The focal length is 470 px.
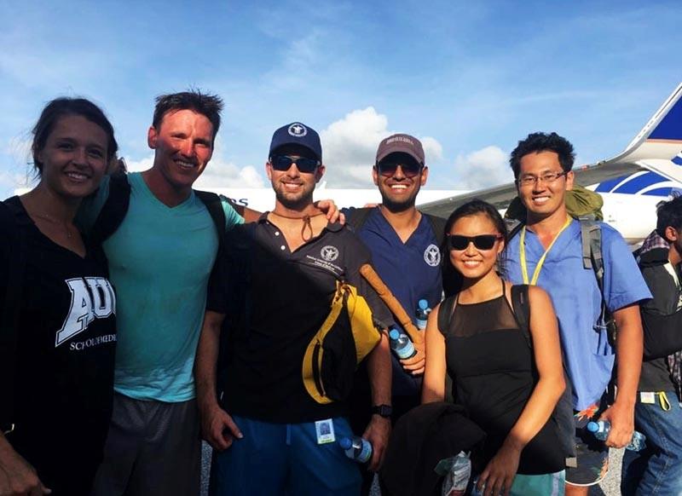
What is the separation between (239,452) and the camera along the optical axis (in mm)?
2422

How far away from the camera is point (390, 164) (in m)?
3.03

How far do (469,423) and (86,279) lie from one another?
5.95ft

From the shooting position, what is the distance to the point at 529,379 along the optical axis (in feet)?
7.46

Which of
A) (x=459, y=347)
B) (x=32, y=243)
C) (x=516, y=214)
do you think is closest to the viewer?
(x=32, y=243)

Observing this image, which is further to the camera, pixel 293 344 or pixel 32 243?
pixel 293 344

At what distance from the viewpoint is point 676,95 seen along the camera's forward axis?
6.77 m

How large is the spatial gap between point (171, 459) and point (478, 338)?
174 cm

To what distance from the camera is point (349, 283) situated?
266 centimetres

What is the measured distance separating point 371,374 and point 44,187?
74.2 inches

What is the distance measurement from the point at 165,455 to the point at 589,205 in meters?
2.85

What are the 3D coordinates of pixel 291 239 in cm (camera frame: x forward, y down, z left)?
(268, -5, 28)

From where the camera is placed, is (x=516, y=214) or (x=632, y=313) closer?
(x=632, y=313)

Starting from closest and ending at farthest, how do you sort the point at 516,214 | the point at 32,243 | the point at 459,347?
1. the point at 32,243
2. the point at 459,347
3. the point at 516,214

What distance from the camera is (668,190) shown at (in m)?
22.3

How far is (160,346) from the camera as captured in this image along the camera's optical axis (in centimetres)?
246

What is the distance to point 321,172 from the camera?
2.90 m

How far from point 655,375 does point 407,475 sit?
2062 mm

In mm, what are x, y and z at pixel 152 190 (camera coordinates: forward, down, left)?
(2609, -319, 1047)

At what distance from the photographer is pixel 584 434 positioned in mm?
2680

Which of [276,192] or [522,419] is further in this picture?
[276,192]

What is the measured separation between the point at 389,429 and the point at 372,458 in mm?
169

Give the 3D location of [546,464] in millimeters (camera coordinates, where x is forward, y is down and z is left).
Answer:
(2227, 1026, -974)
